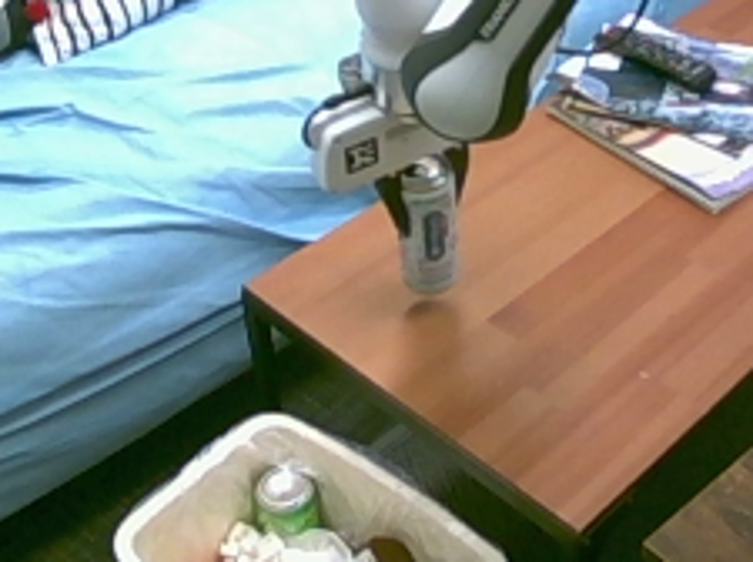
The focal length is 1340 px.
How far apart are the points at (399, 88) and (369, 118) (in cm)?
4.4
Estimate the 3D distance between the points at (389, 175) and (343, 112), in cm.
9.2
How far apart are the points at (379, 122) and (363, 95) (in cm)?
2.8
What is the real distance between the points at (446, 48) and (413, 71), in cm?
4.1
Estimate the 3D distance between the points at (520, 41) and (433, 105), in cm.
8.7
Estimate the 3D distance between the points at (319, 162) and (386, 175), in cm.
7.5
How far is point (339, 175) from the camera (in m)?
1.134
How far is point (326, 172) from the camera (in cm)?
112.4
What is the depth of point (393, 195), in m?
1.197
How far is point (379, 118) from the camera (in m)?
1.120
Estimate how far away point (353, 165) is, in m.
1.136
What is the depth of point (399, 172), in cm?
118.3
